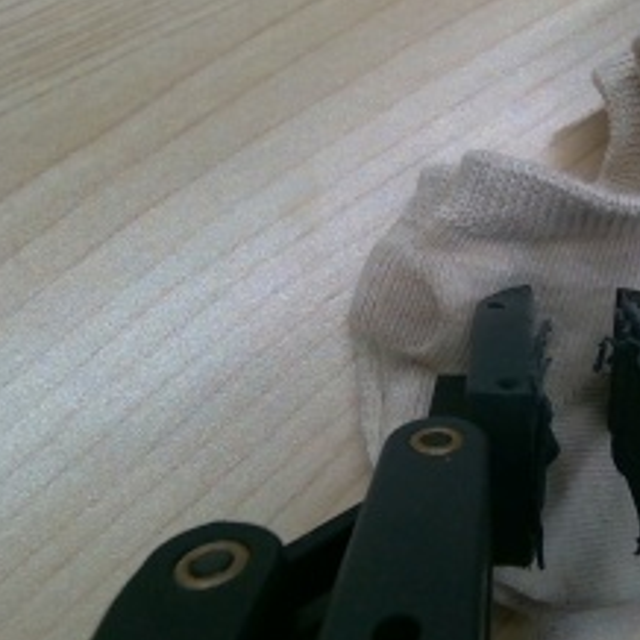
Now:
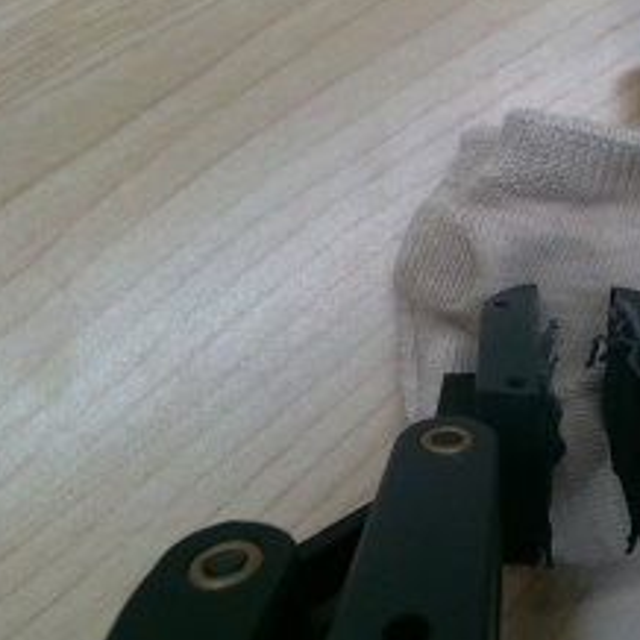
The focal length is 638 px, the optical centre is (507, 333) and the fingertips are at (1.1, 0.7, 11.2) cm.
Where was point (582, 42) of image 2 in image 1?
[516, 93]
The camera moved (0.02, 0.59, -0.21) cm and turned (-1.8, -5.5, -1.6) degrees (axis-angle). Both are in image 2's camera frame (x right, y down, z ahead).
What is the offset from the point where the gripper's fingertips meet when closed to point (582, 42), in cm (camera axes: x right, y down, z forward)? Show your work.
Match in image 1: (516, 93)
Lens distortion: small
With the camera's turn undone = (516, 93) rotated by (1.8, 5.5, 1.6) degrees = (585, 69)
Parallax in y = 69 − 42 = 27 px
Pixels from centre = 69 − 333 = -264 px
Depth = (focal length × move down − pixels from centre × move ahead) / parallax = (638 × 0.59 − (-264) × (-0.21)) / 27 = (376.42 − 55.44) / 27 = 320.98 / 27 = 11.9 cm
Right of the camera = (x − centre x) × depth / focal length = (582 − 507) × 11.9 / 638 = 1.4 cm
Down from the camera = (y − centre y) × depth / focal length = (42 − 333) × 11.9 / 638 = -5.4 cm
Offset = (right, down, depth) − fingertips = (1.4, -5.4, 11.9) − (1.1, 0.7, 11.2) = (0.3, -6.1, 0.7) cm
Is that point where the fingertips would close? no
